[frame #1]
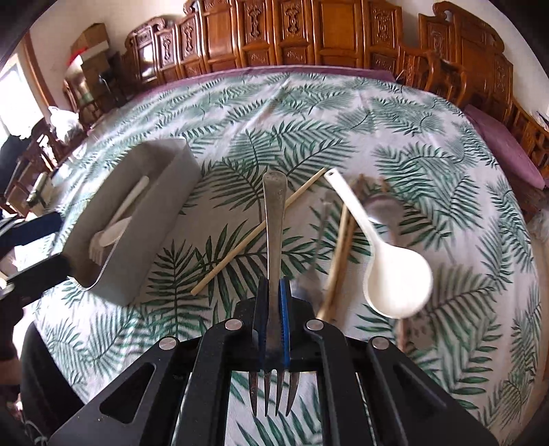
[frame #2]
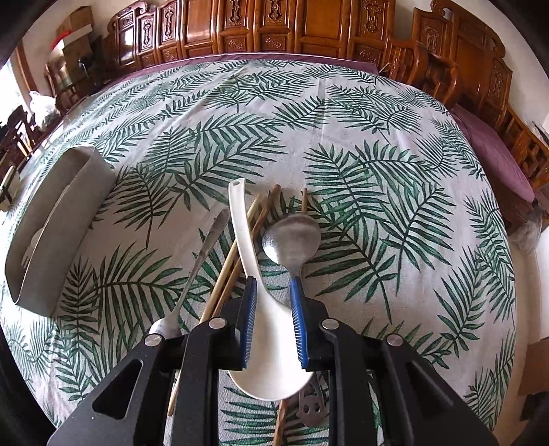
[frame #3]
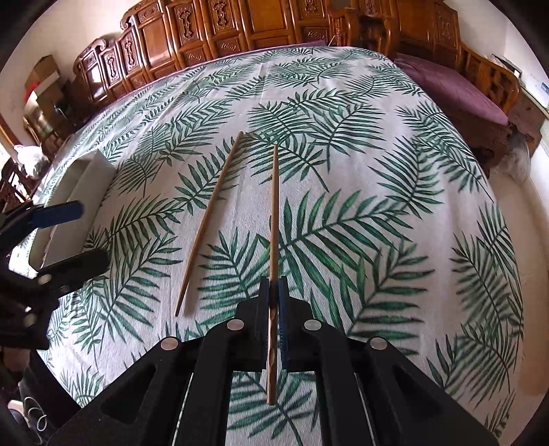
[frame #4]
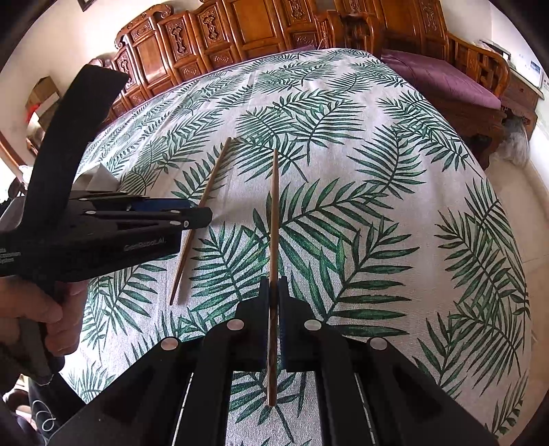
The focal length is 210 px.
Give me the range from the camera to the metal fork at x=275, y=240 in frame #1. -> Close to 5.1 in.
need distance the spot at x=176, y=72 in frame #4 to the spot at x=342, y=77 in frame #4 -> They're about 48.0 in apart.
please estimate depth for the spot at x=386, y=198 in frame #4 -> Around 6.3 in.
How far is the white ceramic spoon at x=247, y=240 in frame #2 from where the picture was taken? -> It's about 6.0 in away.
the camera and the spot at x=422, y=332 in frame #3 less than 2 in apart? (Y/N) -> N
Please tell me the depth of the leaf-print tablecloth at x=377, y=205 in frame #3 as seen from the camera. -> Approximately 6.4 in.
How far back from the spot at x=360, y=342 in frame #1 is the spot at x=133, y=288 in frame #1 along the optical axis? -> 4.0 in farther.
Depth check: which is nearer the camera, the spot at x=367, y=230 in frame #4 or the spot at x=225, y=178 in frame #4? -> The spot at x=367, y=230 in frame #4 is closer to the camera.
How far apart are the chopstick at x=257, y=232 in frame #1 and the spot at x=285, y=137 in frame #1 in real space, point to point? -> roughly 6.5 in
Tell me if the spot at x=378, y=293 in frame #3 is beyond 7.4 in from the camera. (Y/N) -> N
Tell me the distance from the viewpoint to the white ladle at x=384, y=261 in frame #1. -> It's roughly 6.3 in from the lens.
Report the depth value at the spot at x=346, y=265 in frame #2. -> The spot at x=346, y=265 in frame #2 sits about 6.0 in away.
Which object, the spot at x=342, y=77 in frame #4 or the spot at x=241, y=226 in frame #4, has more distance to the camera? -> The spot at x=342, y=77 in frame #4 is further.
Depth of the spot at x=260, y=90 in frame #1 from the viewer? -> 16.3 in.
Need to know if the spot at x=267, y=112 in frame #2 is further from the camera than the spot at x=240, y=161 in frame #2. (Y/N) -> Y
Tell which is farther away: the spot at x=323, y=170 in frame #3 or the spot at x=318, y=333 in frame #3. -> I'd go with the spot at x=323, y=170 in frame #3.
